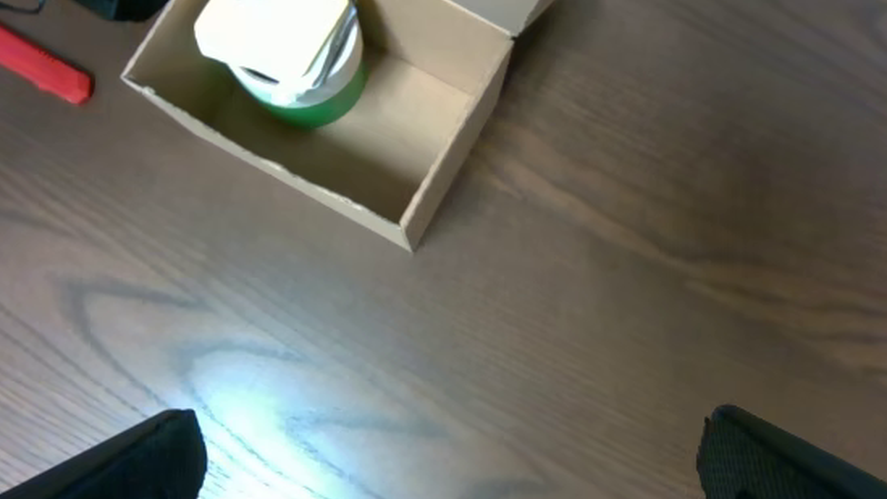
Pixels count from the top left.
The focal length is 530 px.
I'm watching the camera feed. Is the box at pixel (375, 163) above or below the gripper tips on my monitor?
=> above
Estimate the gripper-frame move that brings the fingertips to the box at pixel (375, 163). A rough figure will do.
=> left by 6 cm, down by 3 cm, forward by 32 cm
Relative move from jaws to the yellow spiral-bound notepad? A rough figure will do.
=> left by 10 cm, up by 7 cm, forward by 27 cm
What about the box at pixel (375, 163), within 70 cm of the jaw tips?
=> yep
